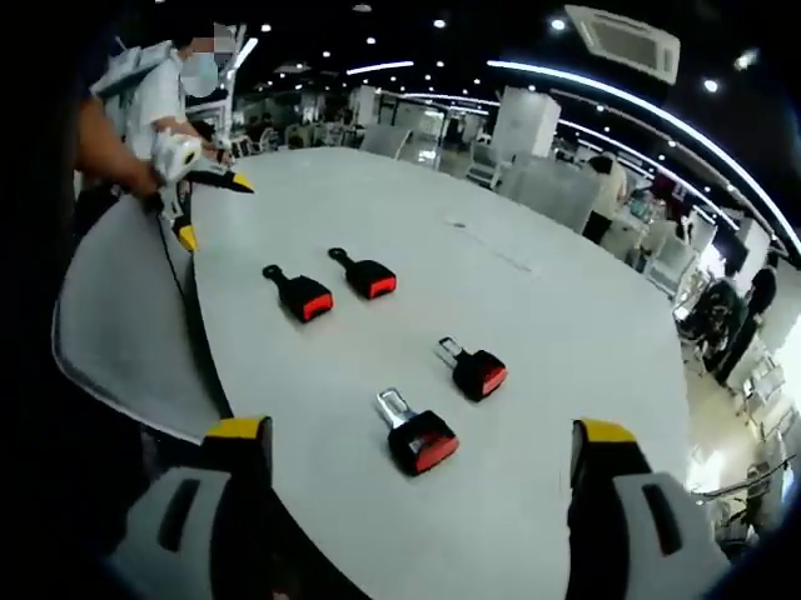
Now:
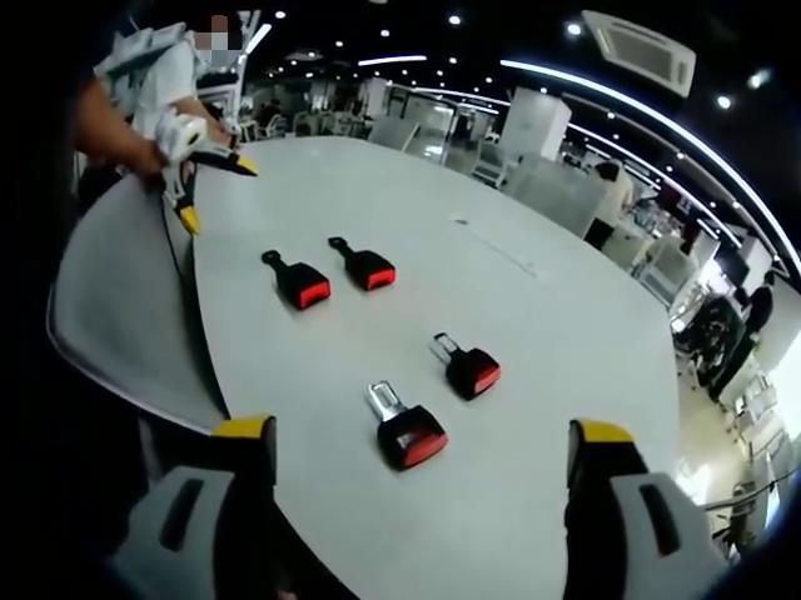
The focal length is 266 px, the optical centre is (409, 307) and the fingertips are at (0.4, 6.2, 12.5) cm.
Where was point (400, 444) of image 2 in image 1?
[412, 450]
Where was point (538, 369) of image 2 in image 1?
[544, 367]
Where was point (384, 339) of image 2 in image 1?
[389, 346]
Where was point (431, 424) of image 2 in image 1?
[441, 428]
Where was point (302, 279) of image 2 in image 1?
[304, 291]
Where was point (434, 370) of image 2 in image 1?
[441, 374]
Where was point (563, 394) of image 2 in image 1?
[569, 390]
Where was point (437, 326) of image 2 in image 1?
[441, 331]
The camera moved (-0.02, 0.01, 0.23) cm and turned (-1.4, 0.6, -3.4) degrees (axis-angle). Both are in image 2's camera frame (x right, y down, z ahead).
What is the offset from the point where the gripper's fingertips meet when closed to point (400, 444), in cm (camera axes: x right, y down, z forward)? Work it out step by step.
In image 1: (412, 450)
Lens distortion: small
Without the rotation = (412, 450) rotated by (1.4, -0.6, 3.4) degrees = (401, 442)
Parallax in y = 442 − 444 = -2 px, too small to triangulate
Depth by eye ≈ 19.6 cm
Right of the camera ≈ -0.7 cm
Down from the camera ≈ 11.2 cm
From the fingertips = (right, down, depth) − fingertips = (-0.7, 11.2, 19.6) − (0.4, 6.2, 12.5) = (-1.1, 5.0, 7.1) cm
Between the fingers? no
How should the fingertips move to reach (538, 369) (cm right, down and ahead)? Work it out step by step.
In image 1: (544, 367)
Lens distortion: too large to triangulate
Depth by eye ≈ 32.0 cm
Right of the camera ≈ 17.4 cm
Down from the camera ≈ 8.3 cm
From the fingertips = (right, down, depth) − fingertips = (17.4, 8.3, 32.0) − (0.4, 6.2, 12.5) = (17.0, 2.1, 19.5) cm
Between the fingers? no
